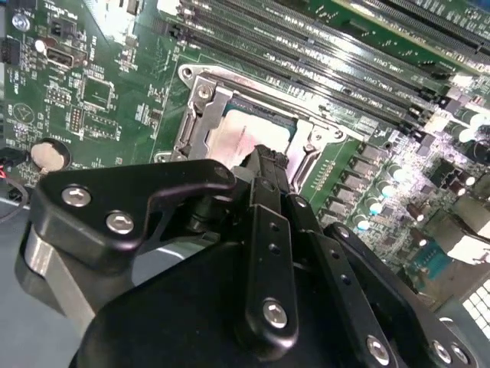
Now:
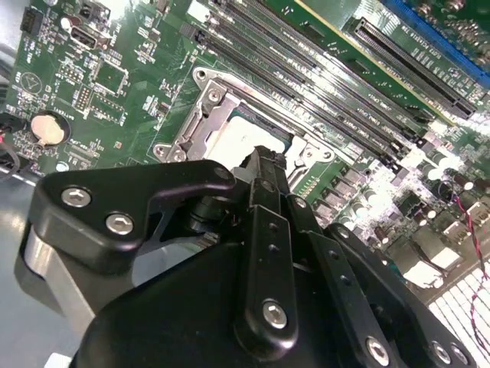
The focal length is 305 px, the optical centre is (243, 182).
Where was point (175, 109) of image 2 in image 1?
[168, 113]
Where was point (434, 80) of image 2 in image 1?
[449, 28]
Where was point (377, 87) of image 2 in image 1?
[382, 49]
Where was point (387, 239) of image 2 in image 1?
[422, 216]
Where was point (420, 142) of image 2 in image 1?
[443, 102]
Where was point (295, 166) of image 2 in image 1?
[306, 152]
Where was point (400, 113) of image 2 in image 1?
[414, 73]
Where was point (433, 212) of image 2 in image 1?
[472, 178]
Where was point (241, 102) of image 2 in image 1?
[234, 93]
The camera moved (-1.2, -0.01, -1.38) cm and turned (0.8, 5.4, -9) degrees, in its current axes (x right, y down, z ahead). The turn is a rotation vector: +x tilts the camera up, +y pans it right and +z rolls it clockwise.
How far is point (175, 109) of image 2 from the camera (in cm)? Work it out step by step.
Match in image 1: (168, 113)
Lens distortion: small
Corrected for the turn = (168, 113) rotated by (-0.8, -5.4, 9) degrees = (149, 102)
Parallax in x = 149 − 175 = -26 px
Pixels from centre = 149 − 243 = -94 px
Depth = (focal length × move right − pixels from centre × move ahead) ÷ parallax = (305 × (-1.2) − (-94) × (-1.38)) ÷ (-26) = (-366 − 129.72) ÷ (-26) = -495.72 ÷ (-26) = 19.1 cm
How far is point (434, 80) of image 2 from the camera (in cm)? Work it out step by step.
Match in image 1: (449, 28)
Lens distortion: small
Corrected for the turn = (449, 28) rotated by (-0.8, -5.4, 9) degrees = (428, 72)
Parallax in y = 72 − 80 = -8 px, too small to triangulate
Estimated depth ≈ 16.9 cm
